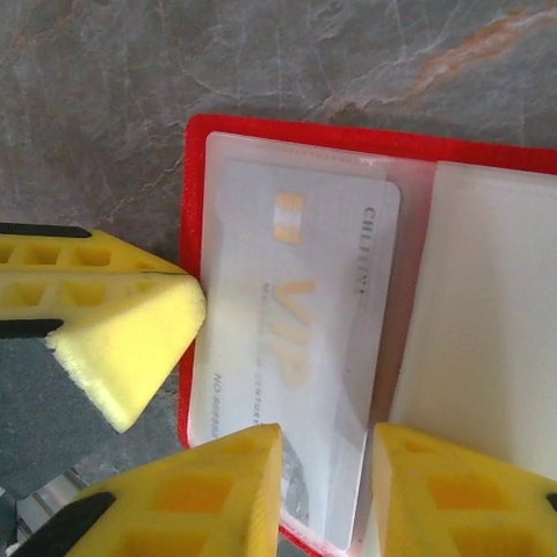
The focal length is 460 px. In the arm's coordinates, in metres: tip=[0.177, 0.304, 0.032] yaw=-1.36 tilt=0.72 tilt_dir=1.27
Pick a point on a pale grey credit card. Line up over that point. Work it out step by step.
Pale grey credit card: pixel (298, 240)
Spot straight below the gripper: (362, 424)
Offset right in the picture ~ -0.018 m
Offset up in the picture ~ 0.042 m
Picture right, in the arm's axes = (cos(yaw), sin(yaw)) = (cos(-1.36), sin(-1.36)) = (0.209, -0.978)
Picture up, in the arm's axes = (-sin(yaw), cos(yaw)) = (0.978, 0.209)
Move = offset right * picture right + offset up * picture up = -0.018 * (0.209, -0.978) + 0.042 * (0.978, 0.209) = (0.037, 0.026) m
New position = tip + move = (0.177, 0.304) + (0.037, 0.026) = (0.214, 0.330) m
Distance to move = sqrt(0.037**2 + 0.026**2) = 0.045 m
Lined up before moving (within 0.02 m)? 0.045 >= 0.02, so no
